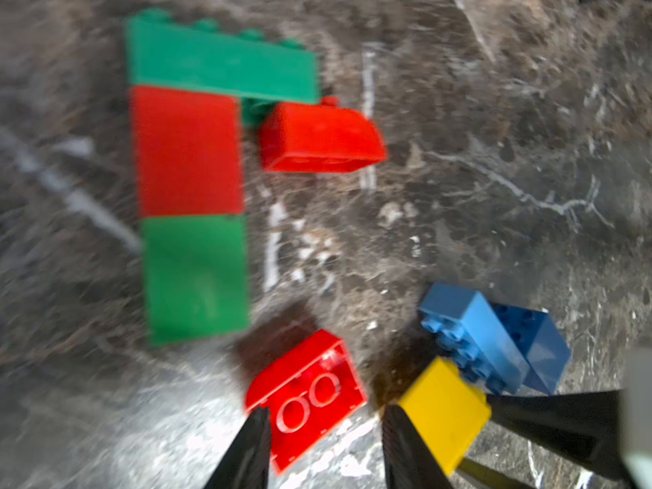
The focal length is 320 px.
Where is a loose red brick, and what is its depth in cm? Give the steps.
Pixel: (308, 402)
Edges: (272, 363), (330, 431)
Apparent size = sqrt((330 - 272)**2 + (431 - 363)**2) = 89 px
True size ~ 3.7 cm
Depth = focal length * true size / apparent size = 320 * 3.7 / 89 = 13.3 cm
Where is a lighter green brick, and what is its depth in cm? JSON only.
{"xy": [197, 277], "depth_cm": 10.5}
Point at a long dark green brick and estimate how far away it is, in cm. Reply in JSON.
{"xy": [221, 62], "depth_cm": 10.8}
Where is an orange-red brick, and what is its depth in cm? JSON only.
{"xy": [320, 135], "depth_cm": 12.4}
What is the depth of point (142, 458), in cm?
12.6
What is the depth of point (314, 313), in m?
0.16
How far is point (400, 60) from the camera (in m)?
0.18
